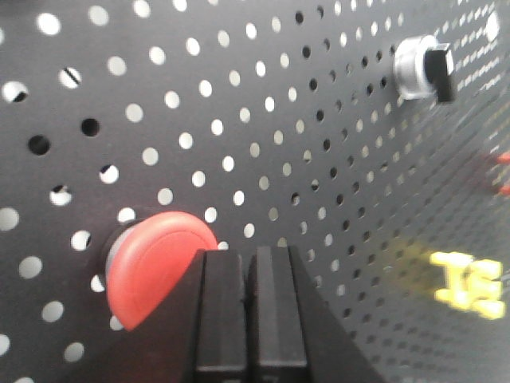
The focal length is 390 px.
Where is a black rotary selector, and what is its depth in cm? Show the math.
Pixel: (422, 67)
Opposite edges: (423, 35), (423, 98)
Size in pixels = 98 − 35 = 63 px
True size ≈ 3.8 cm
Distance from the camera = focal length × true size / size in pixels = 390 × 3.8 / 63 = 23.5 cm
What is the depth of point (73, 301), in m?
0.13
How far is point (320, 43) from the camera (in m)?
0.19
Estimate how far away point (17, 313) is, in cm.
12.0
